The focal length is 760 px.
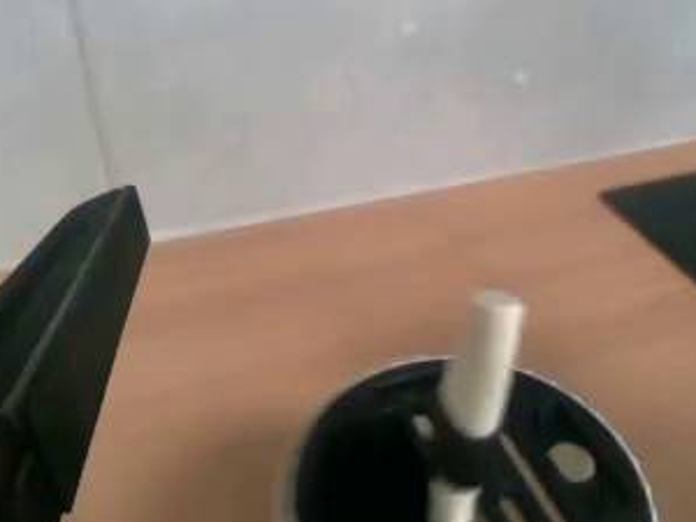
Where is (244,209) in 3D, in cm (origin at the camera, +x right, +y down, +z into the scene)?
(-10.8, -5.4, 80.0)

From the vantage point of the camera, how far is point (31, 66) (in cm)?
65.0

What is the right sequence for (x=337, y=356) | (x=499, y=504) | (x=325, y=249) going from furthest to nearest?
(x=325, y=249), (x=337, y=356), (x=499, y=504)

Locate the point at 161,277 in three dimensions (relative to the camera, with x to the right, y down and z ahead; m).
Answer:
(-0.172, 0.015, 0.703)

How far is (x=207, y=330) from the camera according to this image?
0.646 metres

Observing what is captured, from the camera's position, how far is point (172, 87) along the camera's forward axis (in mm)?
700

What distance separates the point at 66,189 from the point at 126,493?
0.328 meters

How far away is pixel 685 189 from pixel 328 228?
0.429m

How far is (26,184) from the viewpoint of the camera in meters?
0.711

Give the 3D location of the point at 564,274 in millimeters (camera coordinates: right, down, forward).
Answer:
(212, 14, 731)

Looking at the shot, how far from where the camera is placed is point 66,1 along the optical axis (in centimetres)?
62.7

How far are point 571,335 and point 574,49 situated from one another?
34.2cm

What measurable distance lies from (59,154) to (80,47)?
0.106 meters

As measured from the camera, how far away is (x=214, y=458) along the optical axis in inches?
21.16

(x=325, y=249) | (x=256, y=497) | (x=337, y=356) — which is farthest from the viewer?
(x=325, y=249)

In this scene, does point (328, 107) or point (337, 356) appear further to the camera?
point (328, 107)

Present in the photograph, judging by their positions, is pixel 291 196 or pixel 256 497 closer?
pixel 256 497

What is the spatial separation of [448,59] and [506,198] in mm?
171

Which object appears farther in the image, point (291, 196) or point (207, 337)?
point (291, 196)

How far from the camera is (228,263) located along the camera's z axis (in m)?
0.723

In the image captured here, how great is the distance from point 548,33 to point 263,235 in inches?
14.63

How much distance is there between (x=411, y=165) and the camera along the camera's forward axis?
83.9 centimetres

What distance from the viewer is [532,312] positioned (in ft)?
2.239
